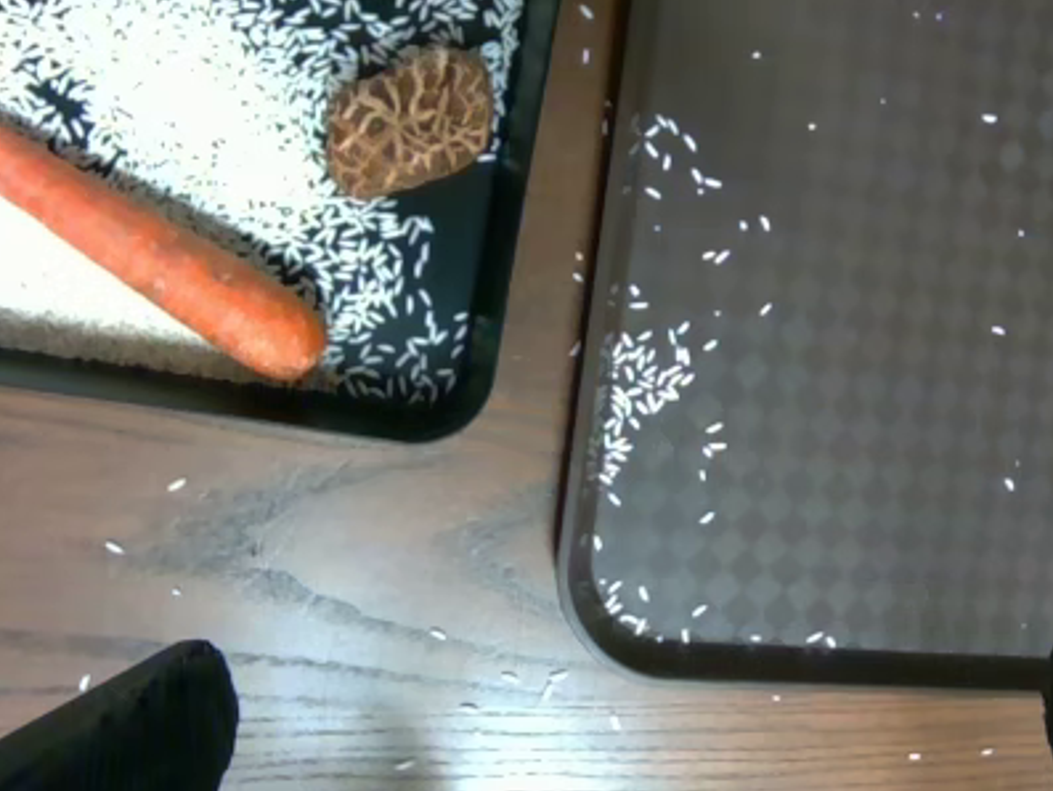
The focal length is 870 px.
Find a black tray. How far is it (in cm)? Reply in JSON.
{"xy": [988, 128], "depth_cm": 36.7}
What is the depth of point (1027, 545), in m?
0.379
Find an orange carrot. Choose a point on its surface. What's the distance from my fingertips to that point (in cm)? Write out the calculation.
Where the fingertips would meet: pixel (634, 683), depth ≈ 9.5 cm
Orange carrot: pixel (232, 306), depth ≈ 27.4 cm
Forward = object depth − fingertip depth = 27.4 − 9.5 = 17.9 cm
Right of the fingertips ≈ -13.0 cm
Down from the fingertips ≈ -5.7 cm
Straight-line distance = √(forward² + right² + down²) = √(17.9² + (-13.0)² + (-5.7)²) = 22.8 cm
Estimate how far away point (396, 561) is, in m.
0.319
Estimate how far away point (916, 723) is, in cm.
37.4
